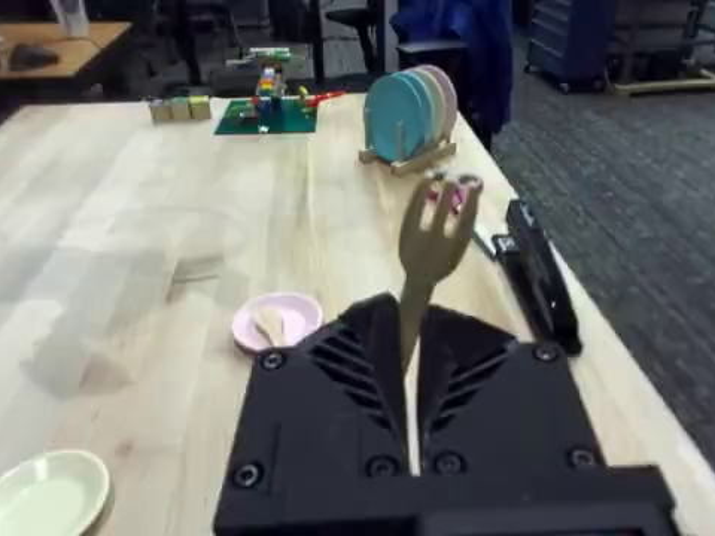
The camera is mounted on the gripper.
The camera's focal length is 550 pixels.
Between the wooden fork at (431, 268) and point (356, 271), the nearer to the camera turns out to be the wooden fork at (431, 268).
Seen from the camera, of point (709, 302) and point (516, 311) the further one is point (709, 302).
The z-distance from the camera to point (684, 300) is 183.0 cm.
